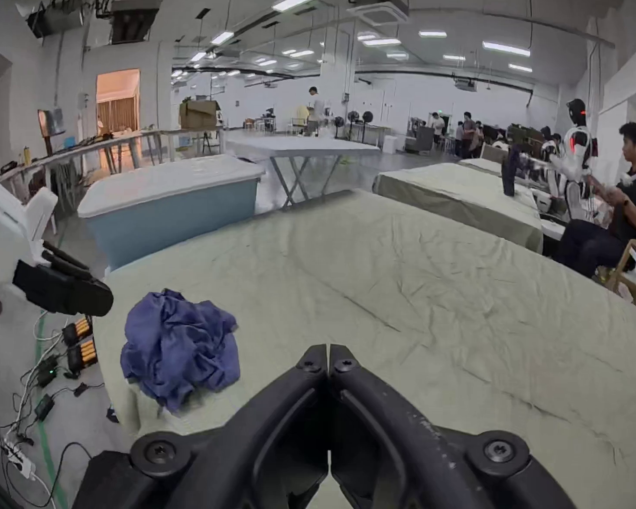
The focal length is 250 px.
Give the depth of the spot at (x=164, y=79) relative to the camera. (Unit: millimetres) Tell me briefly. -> Measured from the camera, the spot at (x=164, y=79) is 3820 mm away.
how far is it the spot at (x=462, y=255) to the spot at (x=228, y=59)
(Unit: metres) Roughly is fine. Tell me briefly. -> The distance from the spot at (x=462, y=255) to the spot at (x=228, y=59) is 9.96 m.
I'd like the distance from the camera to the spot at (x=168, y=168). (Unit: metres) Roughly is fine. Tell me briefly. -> From where the picture was taken, the spot at (x=168, y=168) is about 0.77 m away.
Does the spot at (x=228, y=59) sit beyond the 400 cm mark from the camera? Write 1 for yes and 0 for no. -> 1
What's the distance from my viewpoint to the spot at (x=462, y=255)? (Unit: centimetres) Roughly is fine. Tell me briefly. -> Relative to the camera, the spot at (x=462, y=255) sits at a depth of 68 cm.
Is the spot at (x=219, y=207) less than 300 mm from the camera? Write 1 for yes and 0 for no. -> 0
